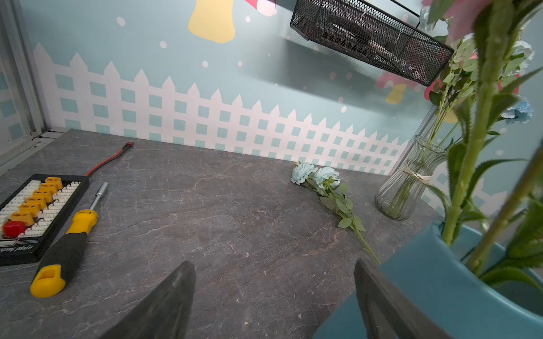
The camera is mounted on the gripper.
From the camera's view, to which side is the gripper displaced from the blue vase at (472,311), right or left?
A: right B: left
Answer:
B
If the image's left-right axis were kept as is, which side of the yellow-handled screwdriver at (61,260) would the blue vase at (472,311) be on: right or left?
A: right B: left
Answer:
A
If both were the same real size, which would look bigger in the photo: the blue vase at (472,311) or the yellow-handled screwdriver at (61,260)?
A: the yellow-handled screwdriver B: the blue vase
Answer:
B
